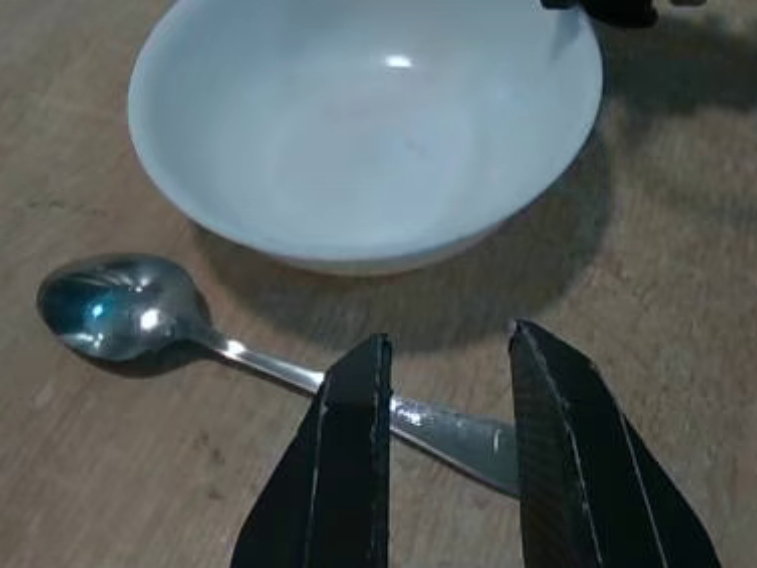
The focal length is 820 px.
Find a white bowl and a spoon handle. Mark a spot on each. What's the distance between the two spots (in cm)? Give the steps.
White bowl: at (358, 97), depth ≈ 32.0 cm
Spoon handle: at (474, 444), depth ≈ 23.6 cm
Offset in the image plane ≈ 12.1 cm
Depth offset = 32.0 − 23.6 = 8.4 cm
Total distance = √(offset in the image plane² + depth offset²) = √(12.1² + 8.4²) = 14.7 cm
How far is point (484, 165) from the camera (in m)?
0.292
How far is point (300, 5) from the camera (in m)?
0.317
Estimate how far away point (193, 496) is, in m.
0.234
